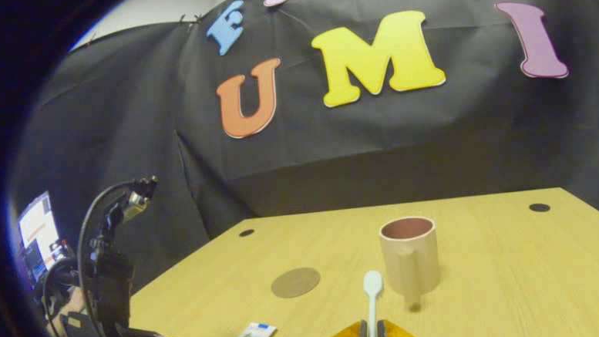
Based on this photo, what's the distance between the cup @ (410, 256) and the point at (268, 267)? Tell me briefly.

Approximately 340 millimeters.

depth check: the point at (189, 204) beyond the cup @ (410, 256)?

yes

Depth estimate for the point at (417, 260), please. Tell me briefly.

Close to 256 millimeters.

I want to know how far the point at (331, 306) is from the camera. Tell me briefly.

Around 298 millimeters.

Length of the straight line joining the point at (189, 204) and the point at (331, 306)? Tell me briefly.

Around 788 millimeters.

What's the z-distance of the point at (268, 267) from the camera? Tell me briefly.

Depth: 485 millimeters.

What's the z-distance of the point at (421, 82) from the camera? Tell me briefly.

Approximately 572 millimeters.

